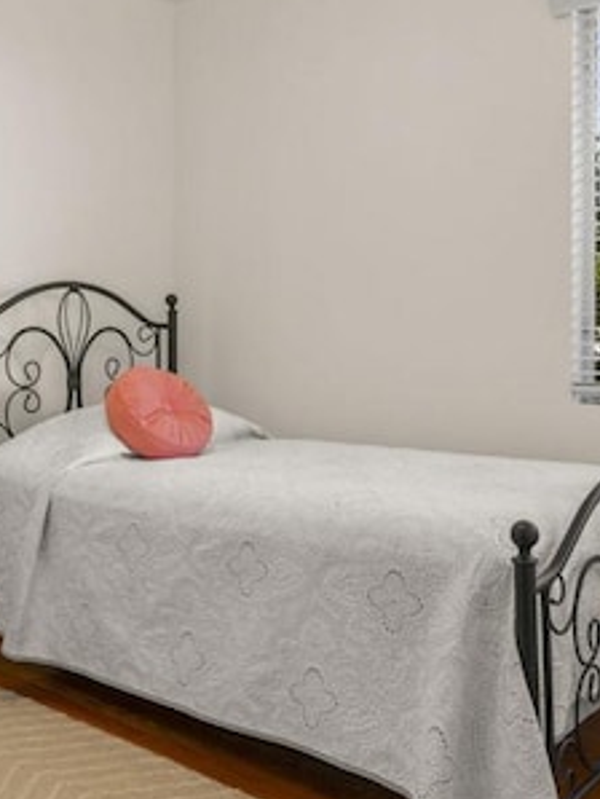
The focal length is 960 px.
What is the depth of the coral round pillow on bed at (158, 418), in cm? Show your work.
Endpoints: (104, 413), (212, 413)
Actual size ≈ 33.8 cm
Apparent size = 212 − 104 = 108 px
Distance = focal length × actual size / apparent size = 960 × 33.8 / 108 = 300.4 cm
